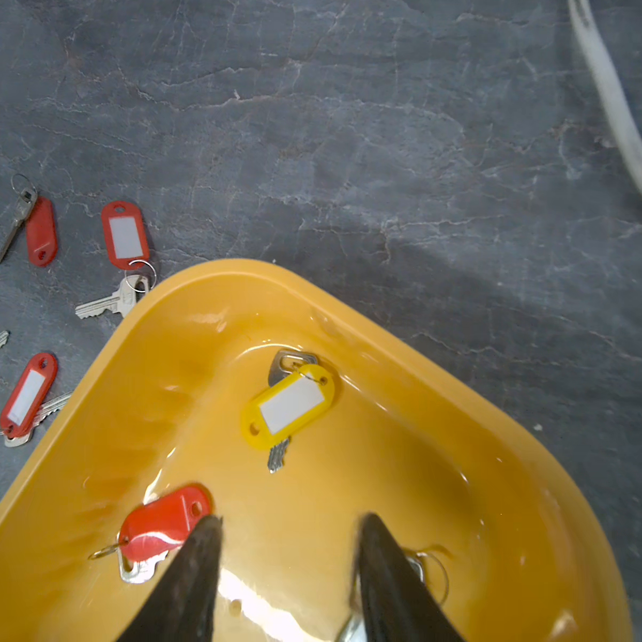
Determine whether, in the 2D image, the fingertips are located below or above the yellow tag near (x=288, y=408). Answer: below
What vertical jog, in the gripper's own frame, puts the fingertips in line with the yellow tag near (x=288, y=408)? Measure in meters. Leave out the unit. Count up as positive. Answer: -0.020
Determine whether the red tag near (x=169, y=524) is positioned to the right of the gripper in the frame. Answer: no
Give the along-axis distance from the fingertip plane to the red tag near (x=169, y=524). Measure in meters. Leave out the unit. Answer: 0.049
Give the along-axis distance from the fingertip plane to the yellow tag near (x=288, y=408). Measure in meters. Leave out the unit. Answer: 0.068
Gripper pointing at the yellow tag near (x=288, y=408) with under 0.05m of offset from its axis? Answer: yes
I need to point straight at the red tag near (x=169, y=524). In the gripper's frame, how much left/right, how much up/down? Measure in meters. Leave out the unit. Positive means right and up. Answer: (-0.058, -0.070)
